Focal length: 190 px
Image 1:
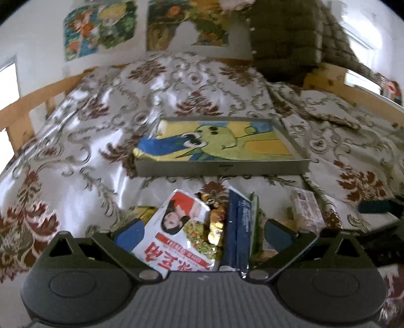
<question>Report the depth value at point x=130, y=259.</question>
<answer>6.7 cm</answer>
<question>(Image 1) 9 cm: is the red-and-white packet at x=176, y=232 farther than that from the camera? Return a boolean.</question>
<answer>True</answer>
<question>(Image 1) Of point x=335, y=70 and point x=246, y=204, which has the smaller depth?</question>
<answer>Point x=246, y=204</answer>
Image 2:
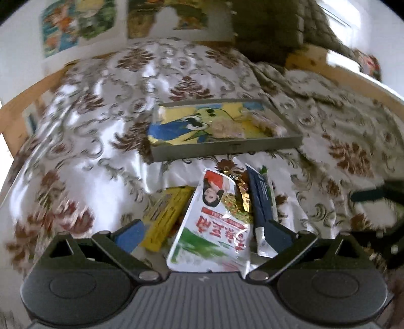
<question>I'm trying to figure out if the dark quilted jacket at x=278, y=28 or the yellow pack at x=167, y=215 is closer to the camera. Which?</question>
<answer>The yellow pack</answer>
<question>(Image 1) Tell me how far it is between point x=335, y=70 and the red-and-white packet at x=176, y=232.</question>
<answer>85.3 cm</answer>
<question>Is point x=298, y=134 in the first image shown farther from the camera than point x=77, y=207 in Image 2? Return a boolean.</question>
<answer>True</answer>
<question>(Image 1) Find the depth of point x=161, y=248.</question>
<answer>18.0 cm</answer>
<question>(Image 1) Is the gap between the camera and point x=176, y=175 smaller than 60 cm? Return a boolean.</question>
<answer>True</answer>
